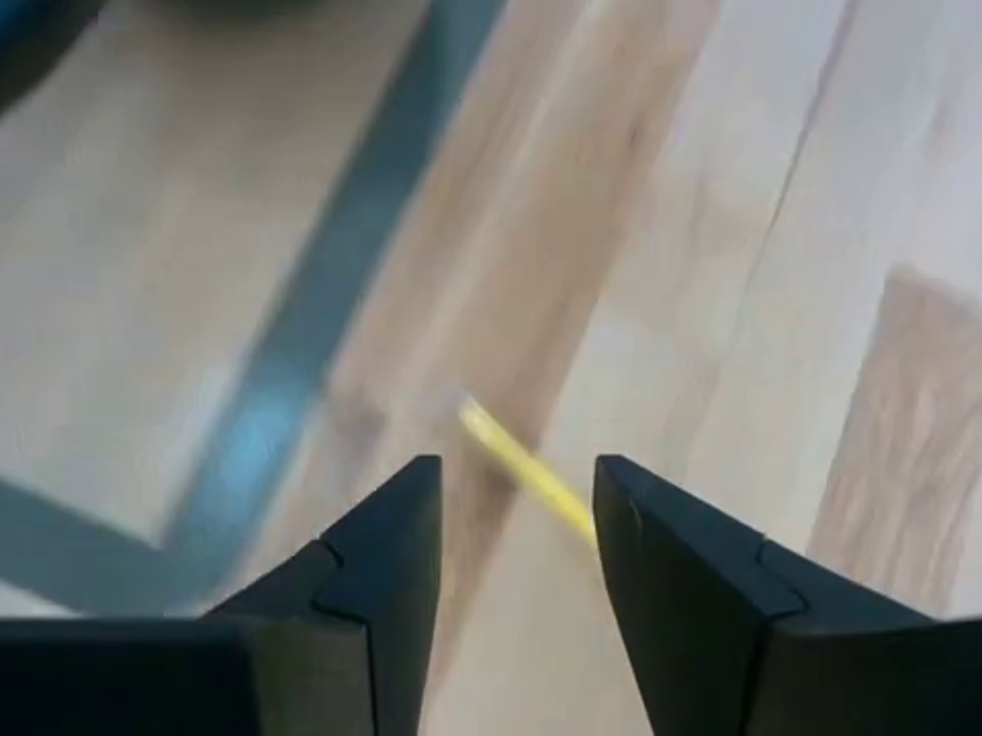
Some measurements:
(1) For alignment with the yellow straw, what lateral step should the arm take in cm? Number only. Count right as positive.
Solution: +1.1
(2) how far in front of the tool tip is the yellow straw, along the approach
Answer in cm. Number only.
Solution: 8.2
